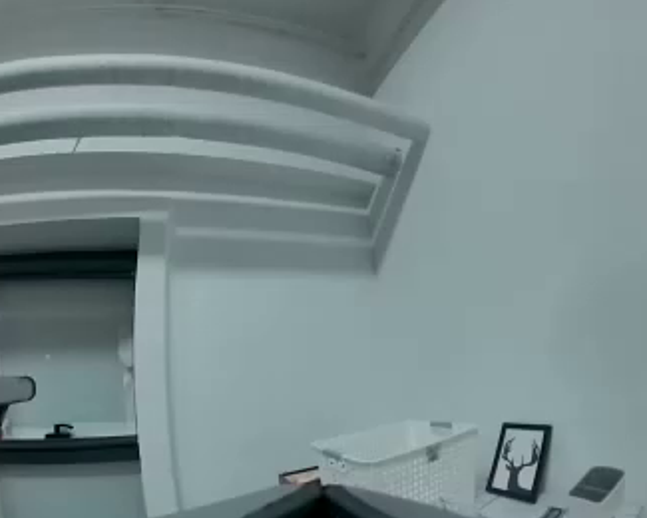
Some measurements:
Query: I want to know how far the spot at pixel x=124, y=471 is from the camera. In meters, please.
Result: Around 0.95 meters.
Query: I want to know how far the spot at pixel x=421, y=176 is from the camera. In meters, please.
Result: Depth: 1.27 meters.
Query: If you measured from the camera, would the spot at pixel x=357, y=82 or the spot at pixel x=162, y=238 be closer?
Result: I'd say the spot at pixel x=162, y=238.
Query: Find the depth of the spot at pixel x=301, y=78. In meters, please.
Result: 1.03 meters or so.
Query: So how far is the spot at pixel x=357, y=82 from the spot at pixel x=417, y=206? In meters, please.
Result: Close to 1.15 meters.
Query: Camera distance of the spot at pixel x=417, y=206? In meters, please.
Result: Looks like 1.28 meters.
